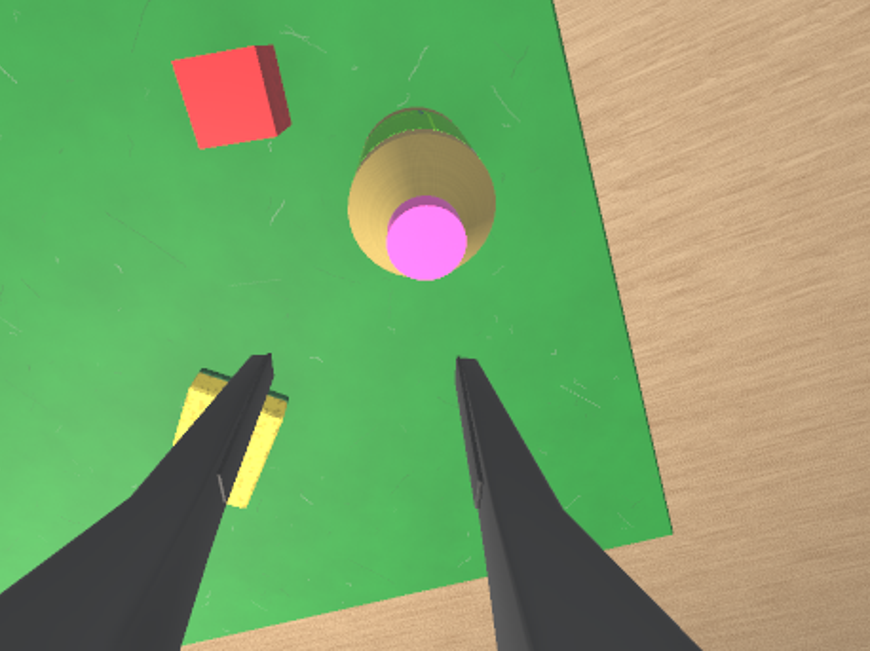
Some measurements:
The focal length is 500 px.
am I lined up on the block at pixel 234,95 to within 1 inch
No.
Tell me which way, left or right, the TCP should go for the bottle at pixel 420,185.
Right.
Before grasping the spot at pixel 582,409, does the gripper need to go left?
No.
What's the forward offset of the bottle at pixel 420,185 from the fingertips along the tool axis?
Approx. 10.6 centimetres.
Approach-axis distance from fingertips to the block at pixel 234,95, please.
Approx. 17.9 centimetres.
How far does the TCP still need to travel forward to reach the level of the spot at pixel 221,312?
Approx. 22.1 centimetres.
